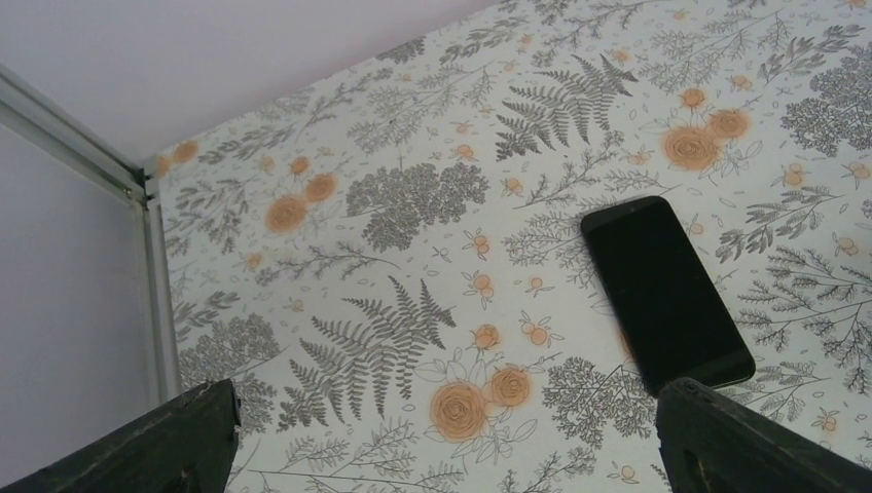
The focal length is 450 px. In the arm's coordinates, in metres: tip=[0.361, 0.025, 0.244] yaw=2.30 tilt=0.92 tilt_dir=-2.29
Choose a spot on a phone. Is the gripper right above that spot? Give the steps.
Phone: pixel (685, 343)
Going straight down, the gripper lands at: (503, 451)
Error right in the picture: about 0.129 m
Error up in the picture: about 0.065 m
Picture right, in the arm's axes = (cos(yaw), sin(yaw)) = (cos(2.30), sin(2.30)) = (-0.666, 0.746)
Picture up, in the arm's axes = (-sin(yaw), cos(yaw)) = (-0.746, -0.666)
Move = error right * picture right + error up * picture up = 0.129 * (-0.666, 0.746) + 0.065 * (-0.746, -0.666) = (-0.134, 0.053) m
Target = tip + move = (0.361, 0.025) + (-0.134, 0.053) = (0.227, 0.078) m
Distance to move = sqrt((-0.134)^2 + 0.053^2) = 0.144 m
Lined up (within 0.02 m)? 0.144 >= 0.02, so no
